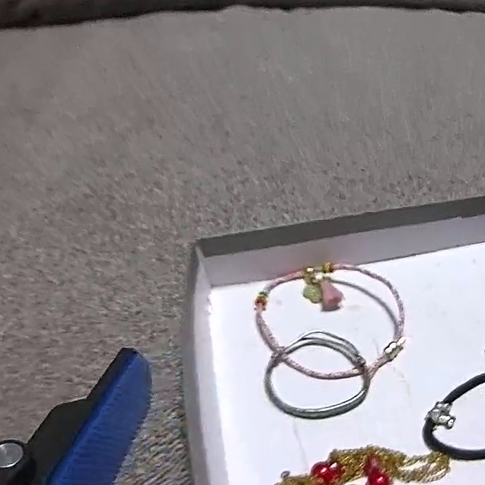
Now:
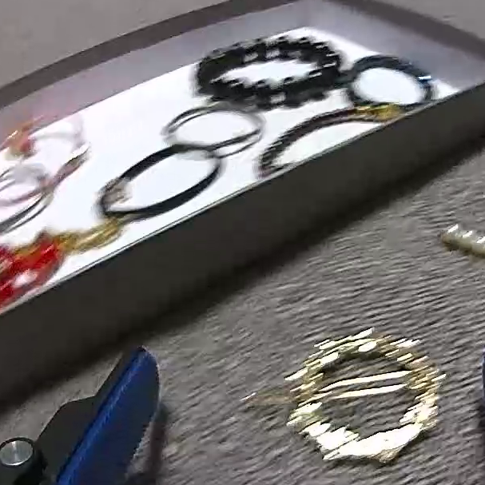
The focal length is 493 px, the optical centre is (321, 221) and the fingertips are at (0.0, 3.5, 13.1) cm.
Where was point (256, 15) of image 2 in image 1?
out of view
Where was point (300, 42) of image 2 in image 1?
out of view
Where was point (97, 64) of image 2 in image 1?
[411, 224]
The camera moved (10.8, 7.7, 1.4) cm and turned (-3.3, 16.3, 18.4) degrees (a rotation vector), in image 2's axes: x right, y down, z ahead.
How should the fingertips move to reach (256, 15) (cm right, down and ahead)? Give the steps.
Same point in image 1: out of view, so can't triangulate
Estimated depth: about 32.2 cm
Right of the camera: about -4.6 cm
Down from the camera: about -14.4 cm
From the fingertips = (right, down, depth) - fingertips = (-4.6, -14.4, 32.2) - (0.0, 3.5, 13.1) = (-4.6, -17.9, 19.1) cm
Would the fingertips close on that exact spot? no
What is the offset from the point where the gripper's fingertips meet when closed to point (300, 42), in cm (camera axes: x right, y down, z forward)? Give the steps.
Same point in image 1: out of view, so can't triangulate
Estimated depth: about 29.8 cm
Right of the camera: about -1.3 cm
Down from the camera: about -11.3 cm
From the fingertips = (right, down, depth) - fingertips = (-1.3, -11.3, 29.8) - (0.0, 3.5, 13.1) = (-1.3, -14.8, 16.7) cm
Would the fingertips close on that exact spot? no
